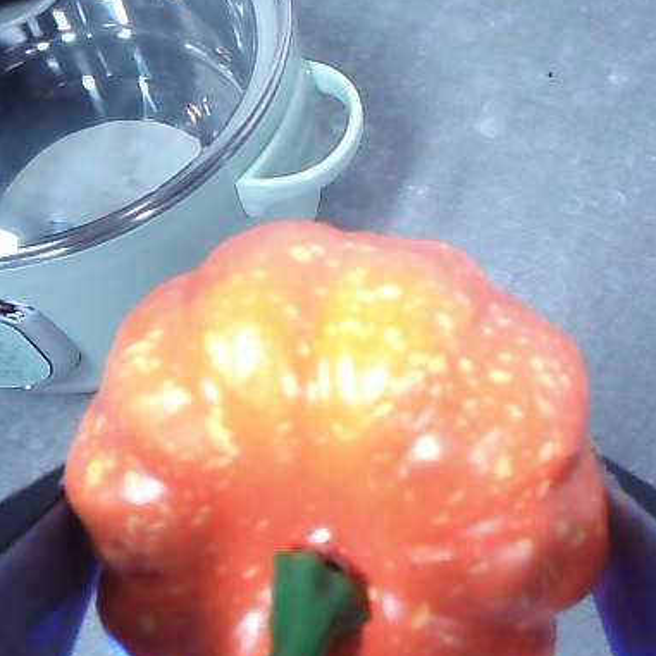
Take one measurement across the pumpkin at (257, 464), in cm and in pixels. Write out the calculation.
Actual size ~ 6.7 cm
Opposite edges: (68, 453), (603, 486)
Size in pixels = sqrt((603 - 68)**2 + (486 - 453)**2) = 536 px
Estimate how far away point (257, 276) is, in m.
0.096
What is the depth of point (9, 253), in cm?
28.8
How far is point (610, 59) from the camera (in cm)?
50.5
